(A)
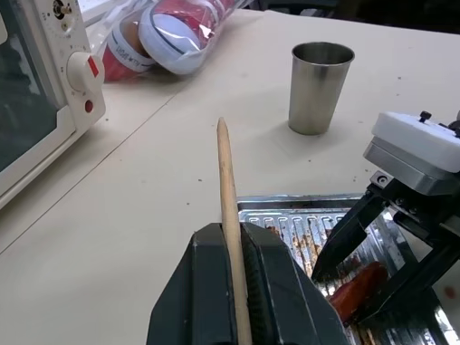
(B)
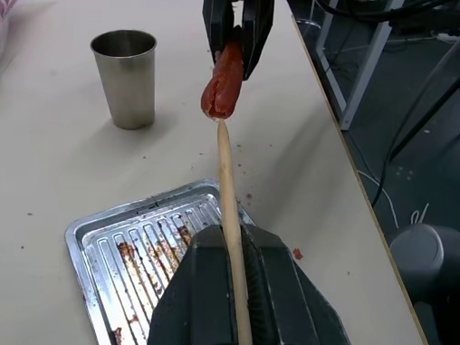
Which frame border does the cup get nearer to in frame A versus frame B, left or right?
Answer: right
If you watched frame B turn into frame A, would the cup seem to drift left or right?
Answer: right
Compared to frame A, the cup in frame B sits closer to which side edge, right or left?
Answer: left
